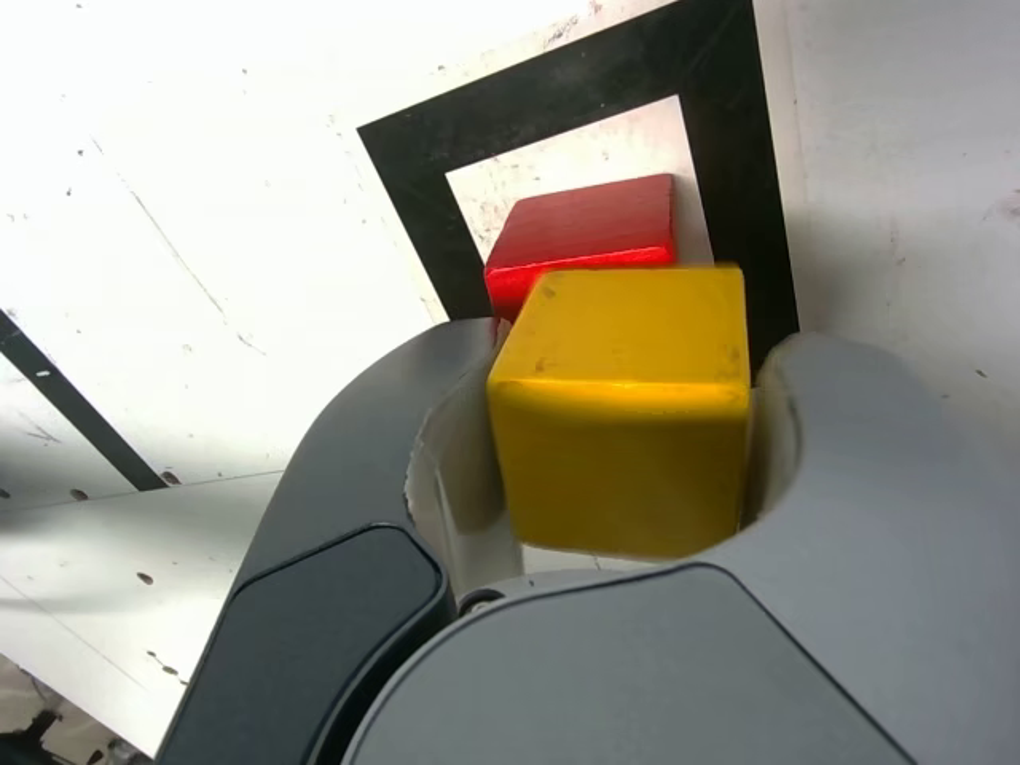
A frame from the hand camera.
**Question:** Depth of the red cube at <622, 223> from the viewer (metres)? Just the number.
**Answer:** 0.136

